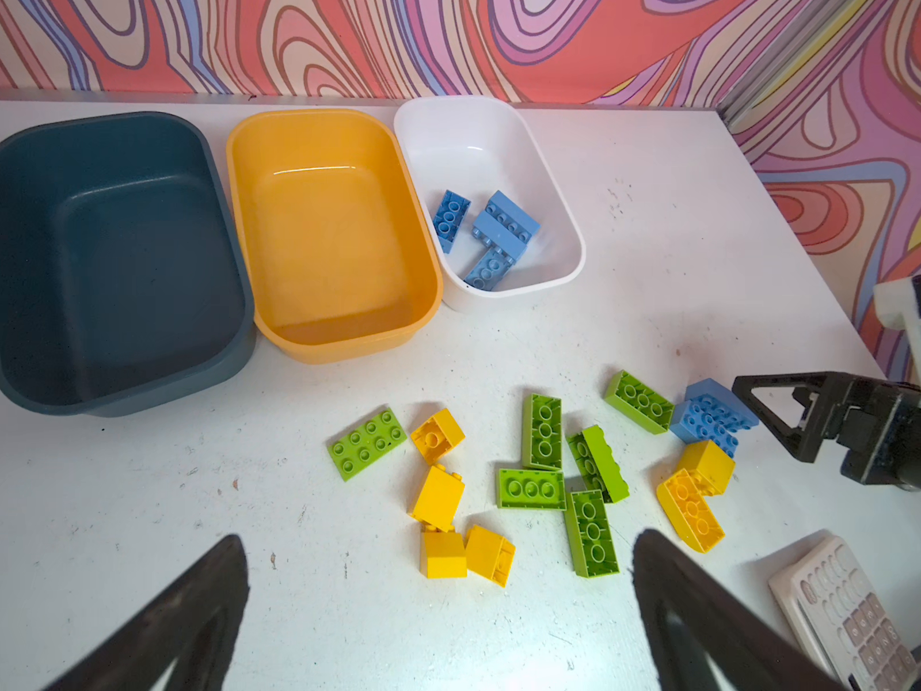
Input: Suppose the yellow brick at pixel (437, 437) is dragged straight away from the blue brick at pixel (694, 425). Which way does it move in the camera's view, left or right?
Output: left
Input: Which direction should the yellow brick at pixel (437, 437) be nudged, right or left, to bring it sideways toward the blue brick at pixel (694, 425) in the picture?
Output: right
